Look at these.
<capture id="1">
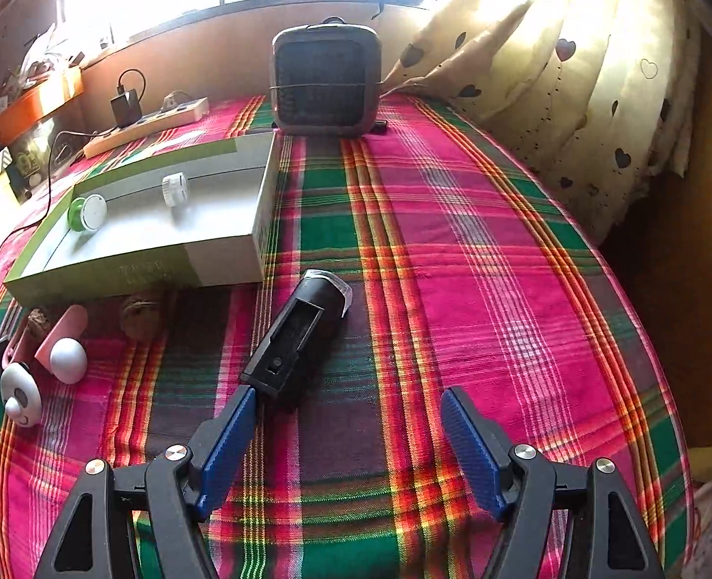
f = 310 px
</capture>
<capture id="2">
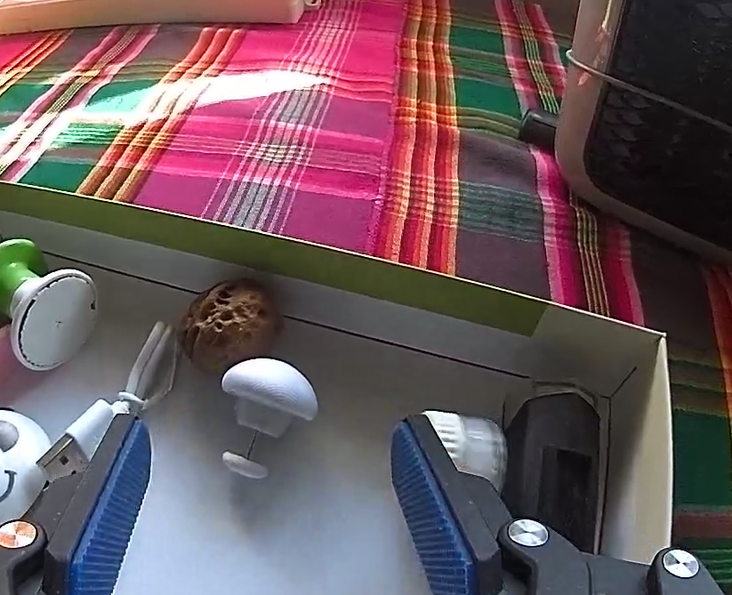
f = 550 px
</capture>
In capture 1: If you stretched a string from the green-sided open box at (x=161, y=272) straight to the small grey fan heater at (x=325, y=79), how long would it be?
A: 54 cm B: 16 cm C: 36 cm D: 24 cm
D
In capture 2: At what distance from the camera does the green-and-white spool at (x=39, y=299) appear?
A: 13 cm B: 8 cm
A
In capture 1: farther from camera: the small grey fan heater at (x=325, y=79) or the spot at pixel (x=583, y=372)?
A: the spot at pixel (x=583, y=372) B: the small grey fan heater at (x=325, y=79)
B
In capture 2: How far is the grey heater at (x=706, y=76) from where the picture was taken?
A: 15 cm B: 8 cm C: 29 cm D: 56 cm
A
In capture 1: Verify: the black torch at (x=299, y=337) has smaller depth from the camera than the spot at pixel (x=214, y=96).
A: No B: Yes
B
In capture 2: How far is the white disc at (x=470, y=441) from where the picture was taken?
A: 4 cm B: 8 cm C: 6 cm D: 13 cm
D
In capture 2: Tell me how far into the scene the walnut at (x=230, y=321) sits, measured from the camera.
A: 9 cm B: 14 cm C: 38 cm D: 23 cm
B
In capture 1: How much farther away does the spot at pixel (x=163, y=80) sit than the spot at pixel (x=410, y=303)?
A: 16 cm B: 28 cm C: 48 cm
B
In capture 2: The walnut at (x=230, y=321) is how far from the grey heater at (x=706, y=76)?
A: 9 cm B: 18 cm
B
